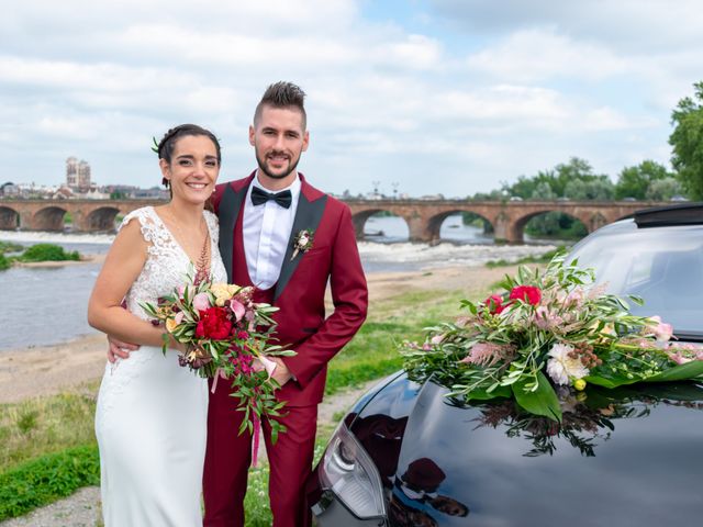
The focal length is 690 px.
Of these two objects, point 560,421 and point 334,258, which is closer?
point 560,421

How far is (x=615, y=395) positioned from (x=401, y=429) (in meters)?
0.76

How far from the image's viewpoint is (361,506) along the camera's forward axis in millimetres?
2361

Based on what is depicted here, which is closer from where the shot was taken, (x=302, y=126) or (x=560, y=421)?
(x=560, y=421)

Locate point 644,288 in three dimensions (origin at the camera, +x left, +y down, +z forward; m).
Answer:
(-1.48, 0.12, 3.46)

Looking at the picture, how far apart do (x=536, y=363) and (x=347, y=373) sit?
20.5 feet

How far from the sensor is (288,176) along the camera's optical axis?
10.5 feet

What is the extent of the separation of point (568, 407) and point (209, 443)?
173cm

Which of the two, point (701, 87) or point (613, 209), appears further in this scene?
point (613, 209)

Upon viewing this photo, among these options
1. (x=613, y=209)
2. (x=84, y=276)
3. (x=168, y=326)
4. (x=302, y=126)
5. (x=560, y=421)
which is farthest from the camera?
(x=613, y=209)

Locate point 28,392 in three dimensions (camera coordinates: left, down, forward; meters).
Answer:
(5.81, 2.32, 12.31)

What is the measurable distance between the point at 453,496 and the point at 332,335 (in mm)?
1211

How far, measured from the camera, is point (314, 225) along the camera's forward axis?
127 inches

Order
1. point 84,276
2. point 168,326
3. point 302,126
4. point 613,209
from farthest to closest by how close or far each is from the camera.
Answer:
point 613,209
point 84,276
point 302,126
point 168,326

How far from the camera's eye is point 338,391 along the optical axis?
7.98 metres

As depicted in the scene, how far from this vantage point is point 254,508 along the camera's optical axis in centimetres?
417

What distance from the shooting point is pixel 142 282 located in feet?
9.71

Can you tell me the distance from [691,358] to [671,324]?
1.70 ft

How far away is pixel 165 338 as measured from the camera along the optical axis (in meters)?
2.68

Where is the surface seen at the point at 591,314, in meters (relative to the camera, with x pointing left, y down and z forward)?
(-0.89, 0.19, 2.55)

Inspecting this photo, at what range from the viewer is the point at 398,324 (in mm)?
15641

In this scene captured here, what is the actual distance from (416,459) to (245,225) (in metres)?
1.47

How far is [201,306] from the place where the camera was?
2.62 meters
